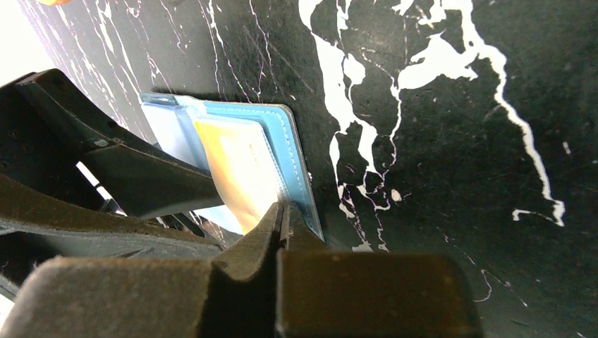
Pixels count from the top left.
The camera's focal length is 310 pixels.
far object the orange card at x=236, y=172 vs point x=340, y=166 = The orange card at x=236, y=172.
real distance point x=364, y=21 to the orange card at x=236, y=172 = 106 mm.
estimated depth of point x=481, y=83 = 67 mm.
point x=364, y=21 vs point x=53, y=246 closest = Point x=364, y=21.
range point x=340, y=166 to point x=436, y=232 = 40 mm.
